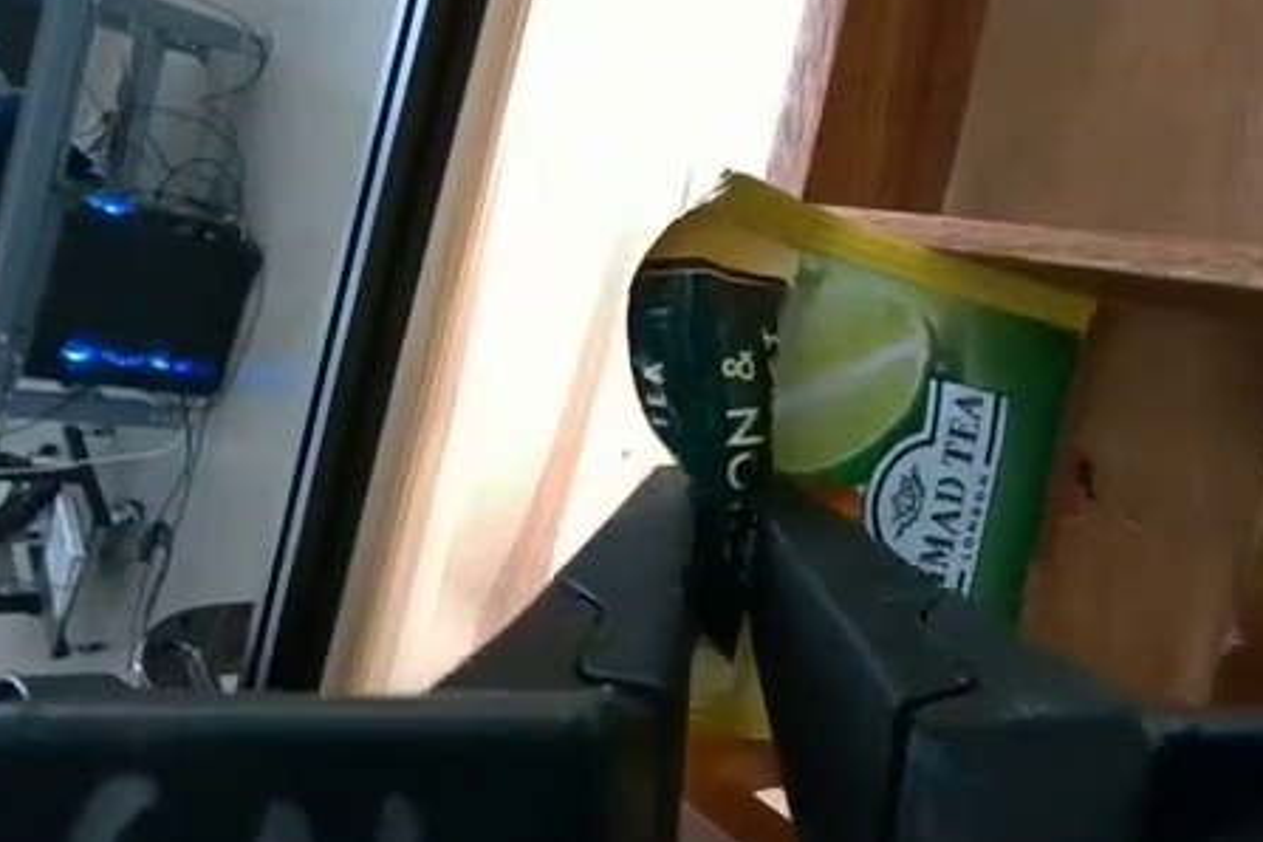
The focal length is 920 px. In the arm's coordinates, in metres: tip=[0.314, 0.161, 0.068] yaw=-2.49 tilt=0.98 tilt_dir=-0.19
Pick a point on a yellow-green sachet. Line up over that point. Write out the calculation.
Yellow-green sachet: at (899, 447)
Where the gripper would land: (971, 555)
Gap right in the picture: about 0.015 m (as if seen from straight overhead; perspective puts the point's pixel left of the landing spot)
Gap up in the picture: about 0.008 m
Picture right, in the arm's axes = (cos(yaw), sin(yaw)) = (cos(-2.49), sin(-2.49)) = (-0.795, -0.606)
Picture up, in the arm's axes = (-sin(yaw), cos(yaw)) = (0.606, -0.795)
Move = gap right * picture right + gap up * picture up = 0.015 * (-0.795, -0.606) + 0.008 * (0.606, -0.795) = (-0.007, -0.015) m
Target = tip + move = (0.314, 0.161) + (-0.007, -0.015) = (0.307, 0.146) m
Length of the move = sqrt((-0.007)^2 + (-0.015)^2) = 0.017 m
Lined up already (within 0.02 m)? 0.017 < 0.02, so yes
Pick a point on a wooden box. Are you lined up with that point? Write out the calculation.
Wooden box: at (1210, 267)
Where the gripper would land: (971, 555)
Gap right in the picture: about 0.051 m
Gap up in the picture: about 0.022 m
Picture right, in the arm's axes = (cos(yaw), sin(yaw)) = (cos(-2.49), sin(-2.49)) = (-0.795, -0.606)
Picture up, in the arm's axes = (-sin(yaw), cos(yaw)) = (0.606, -0.795)
Move = gap right * picture right + gap up * picture up = 0.051 * (-0.795, -0.606) + 0.022 * (0.606, -0.795) = (-0.027, -0.048) m
Target = tip + move = (0.314, 0.161) + (-0.027, -0.048) = (0.287, 0.113) m
Length of the move = sqrt((-0.027)^2 + (-0.048)^2) = 0.055 m
Lined up (within 0.02 m)? 0.055 >= 0.02, so no
